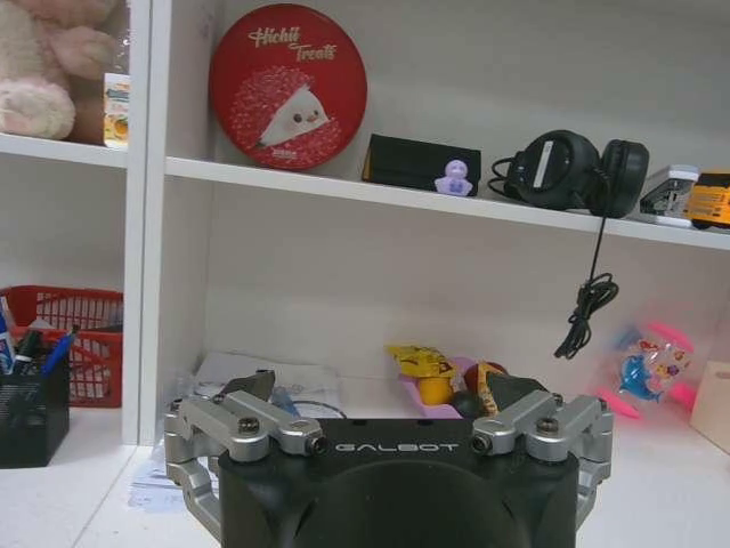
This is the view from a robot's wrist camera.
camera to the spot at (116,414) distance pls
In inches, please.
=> 23.6
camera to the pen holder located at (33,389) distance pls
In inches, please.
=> 18.3
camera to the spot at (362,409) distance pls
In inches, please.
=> 27.8
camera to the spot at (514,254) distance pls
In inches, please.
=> 31.1
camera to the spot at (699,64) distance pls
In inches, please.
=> 29.1
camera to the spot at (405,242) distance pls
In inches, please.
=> 30.2
